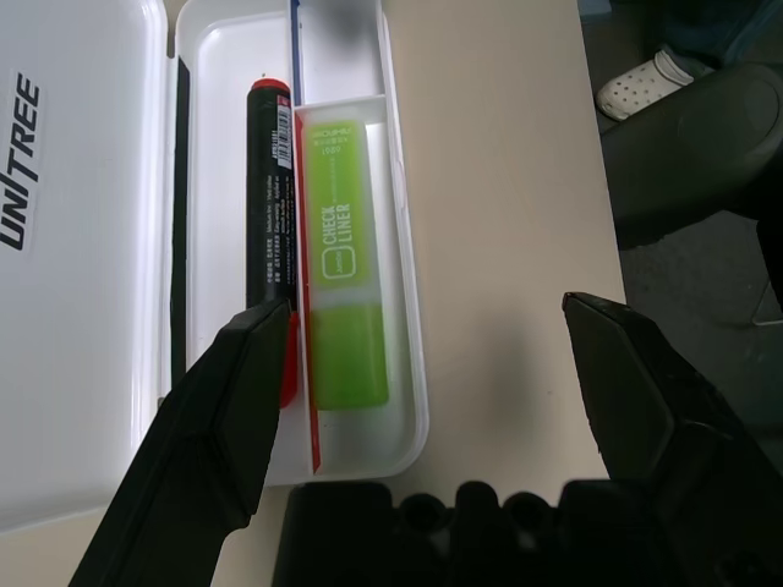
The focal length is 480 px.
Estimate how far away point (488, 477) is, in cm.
15.9
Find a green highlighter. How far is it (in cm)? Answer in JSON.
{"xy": [349, 379], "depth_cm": 15.8}
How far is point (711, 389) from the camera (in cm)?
7.9
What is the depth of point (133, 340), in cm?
15.9
